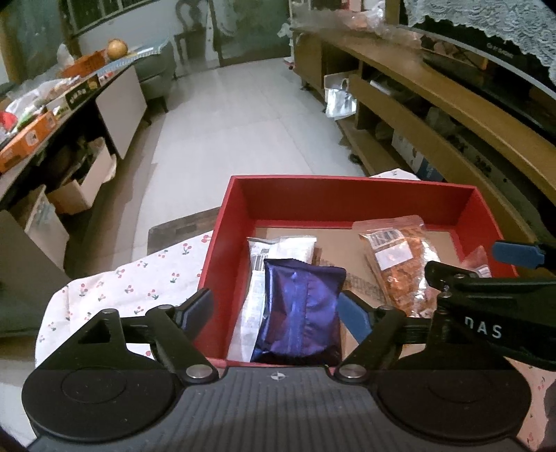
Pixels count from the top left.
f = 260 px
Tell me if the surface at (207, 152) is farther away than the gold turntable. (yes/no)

Not visible

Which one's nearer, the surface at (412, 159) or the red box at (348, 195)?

The red box at (348, 195)

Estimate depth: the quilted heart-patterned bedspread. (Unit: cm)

Not in view

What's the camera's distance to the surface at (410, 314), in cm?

20.1 centimeters

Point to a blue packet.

(299, 309)

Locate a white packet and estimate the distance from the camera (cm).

(275, 250), 25.4 centimeters

